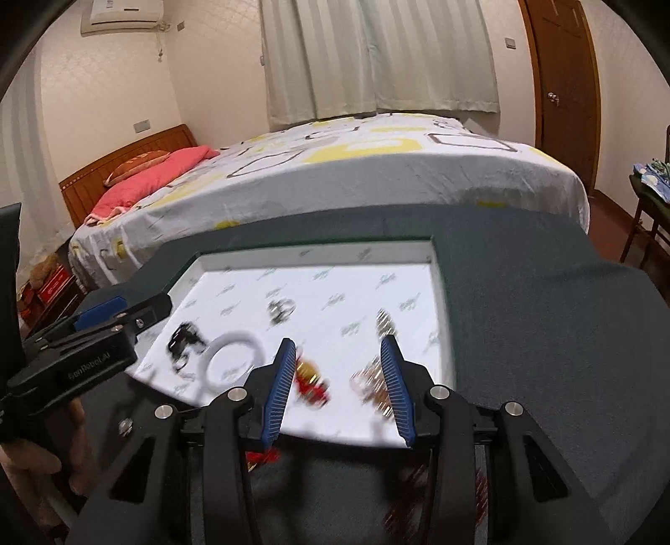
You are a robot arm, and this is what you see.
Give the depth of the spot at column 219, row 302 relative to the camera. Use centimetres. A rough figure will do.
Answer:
Its depth is about 29 cm.
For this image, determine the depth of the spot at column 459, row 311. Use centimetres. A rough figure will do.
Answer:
The camera is 22 cm from the spot at column 459, row 311.
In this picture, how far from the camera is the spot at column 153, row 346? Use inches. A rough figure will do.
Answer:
Approximately 10 in.
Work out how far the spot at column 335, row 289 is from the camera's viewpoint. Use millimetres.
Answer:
Depth: 273 mm.
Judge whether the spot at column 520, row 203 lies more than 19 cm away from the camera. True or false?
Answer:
True
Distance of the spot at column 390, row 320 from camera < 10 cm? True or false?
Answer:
False
